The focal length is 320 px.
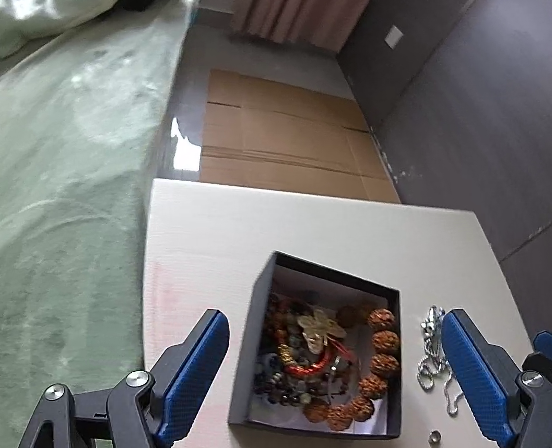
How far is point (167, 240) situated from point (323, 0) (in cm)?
149.9

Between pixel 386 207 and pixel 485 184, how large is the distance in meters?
0.57

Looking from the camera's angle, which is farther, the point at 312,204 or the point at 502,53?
the point at 502,53

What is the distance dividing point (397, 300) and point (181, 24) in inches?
24.27

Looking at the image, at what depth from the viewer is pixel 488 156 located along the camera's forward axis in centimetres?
72.4

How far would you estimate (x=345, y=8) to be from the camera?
129.7cm

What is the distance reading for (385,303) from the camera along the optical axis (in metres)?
0.23

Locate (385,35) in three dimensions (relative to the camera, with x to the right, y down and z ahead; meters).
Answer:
(0.447, -0.839, 1.186)

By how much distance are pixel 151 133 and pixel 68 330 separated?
233 mm

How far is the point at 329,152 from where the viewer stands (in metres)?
1.11

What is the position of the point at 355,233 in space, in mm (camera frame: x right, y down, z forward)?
(83, 10, 327)

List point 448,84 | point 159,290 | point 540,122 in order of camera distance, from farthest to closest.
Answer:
point 448,84 → point 540,122 → point 159,290

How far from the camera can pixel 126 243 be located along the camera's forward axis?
0.25m

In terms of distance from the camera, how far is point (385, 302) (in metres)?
0.23

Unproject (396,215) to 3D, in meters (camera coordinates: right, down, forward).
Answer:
(0.142, -0.010, 0.363)

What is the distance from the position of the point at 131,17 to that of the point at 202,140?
52.2 centimetres

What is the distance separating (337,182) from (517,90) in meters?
0.63

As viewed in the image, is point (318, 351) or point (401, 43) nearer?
point (318, 351)

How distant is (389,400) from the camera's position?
185 mm

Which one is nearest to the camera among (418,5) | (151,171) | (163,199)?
(163,199)

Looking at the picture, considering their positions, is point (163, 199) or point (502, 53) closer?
point (163, 199)

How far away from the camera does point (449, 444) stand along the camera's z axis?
212 mm

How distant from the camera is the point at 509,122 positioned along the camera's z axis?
65.1cm
